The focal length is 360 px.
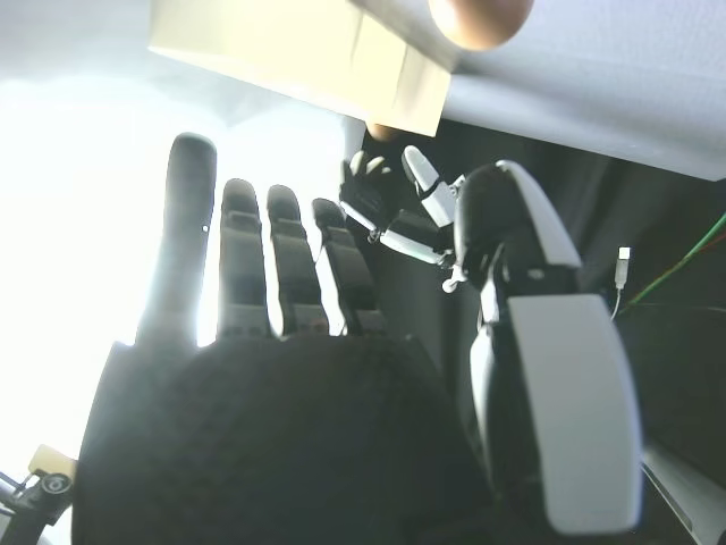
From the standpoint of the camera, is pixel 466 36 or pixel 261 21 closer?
pixel 466 36

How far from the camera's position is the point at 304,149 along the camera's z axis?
744 mm

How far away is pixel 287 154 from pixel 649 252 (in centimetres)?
77.8

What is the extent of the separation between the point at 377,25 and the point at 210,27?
14.4 centimetres

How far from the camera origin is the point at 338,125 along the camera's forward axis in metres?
0.783

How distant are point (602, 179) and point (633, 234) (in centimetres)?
13.3

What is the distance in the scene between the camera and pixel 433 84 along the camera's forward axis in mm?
418

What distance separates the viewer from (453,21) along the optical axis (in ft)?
0.476

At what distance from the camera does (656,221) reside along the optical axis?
718 millimetres

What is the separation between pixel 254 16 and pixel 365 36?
0.104 metres

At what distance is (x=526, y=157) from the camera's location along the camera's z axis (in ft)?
2.730

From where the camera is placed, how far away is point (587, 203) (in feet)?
2.574

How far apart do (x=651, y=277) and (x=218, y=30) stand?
0.883 meters

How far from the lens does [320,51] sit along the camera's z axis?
0.911 feet

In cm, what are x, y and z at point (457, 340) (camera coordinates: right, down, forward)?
(24.2, 12.3, 94.2)

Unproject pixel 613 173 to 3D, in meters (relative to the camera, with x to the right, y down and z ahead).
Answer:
(0.529, -0.254, 0.746)

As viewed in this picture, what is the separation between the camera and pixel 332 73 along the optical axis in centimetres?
29.7

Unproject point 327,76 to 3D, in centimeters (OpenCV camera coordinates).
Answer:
(-3.1, -17.8, 29.4)

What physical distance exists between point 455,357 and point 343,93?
0.763m
